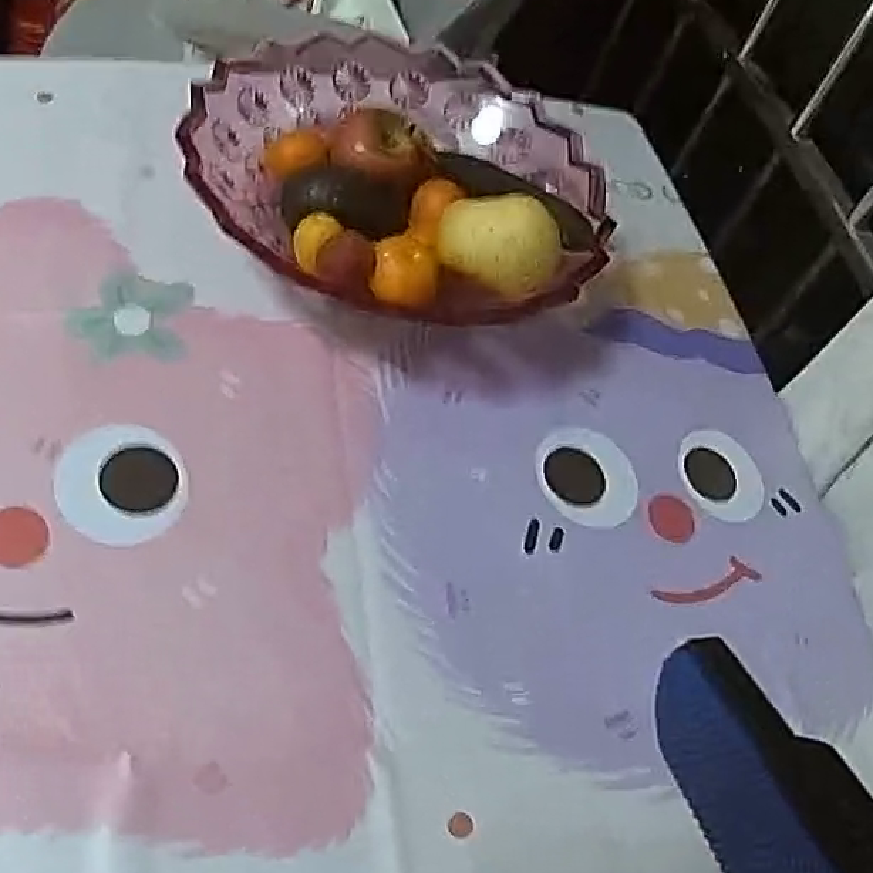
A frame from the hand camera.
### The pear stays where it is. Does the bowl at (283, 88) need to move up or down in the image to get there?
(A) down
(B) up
A

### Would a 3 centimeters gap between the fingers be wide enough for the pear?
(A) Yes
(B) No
B

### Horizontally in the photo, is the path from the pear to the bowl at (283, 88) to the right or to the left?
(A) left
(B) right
A

